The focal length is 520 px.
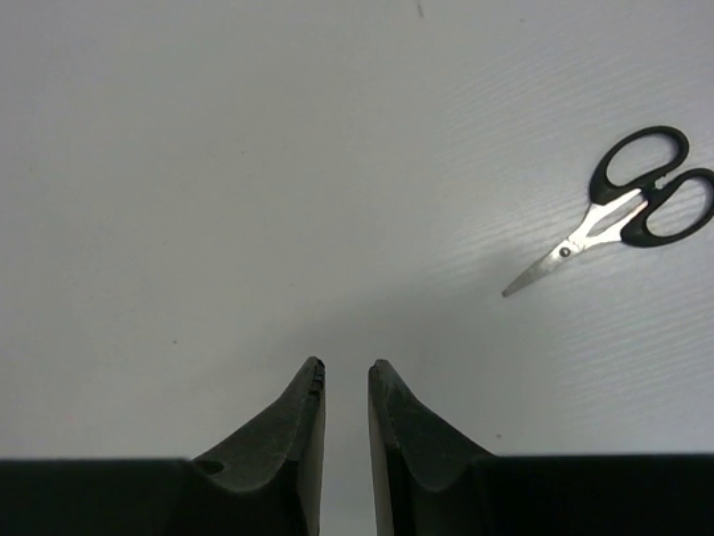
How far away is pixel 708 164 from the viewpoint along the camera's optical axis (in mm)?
259

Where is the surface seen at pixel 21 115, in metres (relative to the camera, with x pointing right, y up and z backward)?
(-0.244, 0.110, -0.377)

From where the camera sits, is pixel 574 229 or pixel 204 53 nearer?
pixel 574 229

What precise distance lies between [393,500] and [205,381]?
11.62 inches

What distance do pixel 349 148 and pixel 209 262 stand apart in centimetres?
11.5

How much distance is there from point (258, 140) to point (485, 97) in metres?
0.14

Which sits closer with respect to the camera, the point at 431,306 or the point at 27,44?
the point at 431,306

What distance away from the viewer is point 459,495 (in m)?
0.04

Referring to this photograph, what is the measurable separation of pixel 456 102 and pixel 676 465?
281 millimetres

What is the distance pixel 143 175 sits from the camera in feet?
1.14

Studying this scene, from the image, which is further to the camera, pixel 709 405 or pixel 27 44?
pixel 27 44

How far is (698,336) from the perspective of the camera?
0.848 feet

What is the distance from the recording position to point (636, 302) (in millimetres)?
267

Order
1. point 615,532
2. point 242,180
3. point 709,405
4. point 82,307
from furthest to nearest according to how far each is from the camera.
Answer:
point 82,307 → point 242,180 → point 709,405 → point 615,532

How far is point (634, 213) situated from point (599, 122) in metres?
0.05

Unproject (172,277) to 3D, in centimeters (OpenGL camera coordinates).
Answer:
(-12.2, -0.6, -34.2)

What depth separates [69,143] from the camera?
36.5 cm

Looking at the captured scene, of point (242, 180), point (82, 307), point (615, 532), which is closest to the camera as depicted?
point (615, 532)

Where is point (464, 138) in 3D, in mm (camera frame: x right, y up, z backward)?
(60, 71, -291)

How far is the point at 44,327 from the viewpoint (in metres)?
0.37

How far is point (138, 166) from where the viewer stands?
1.147 feet

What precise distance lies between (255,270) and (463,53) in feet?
0.57

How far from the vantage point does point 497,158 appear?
0.29 metres
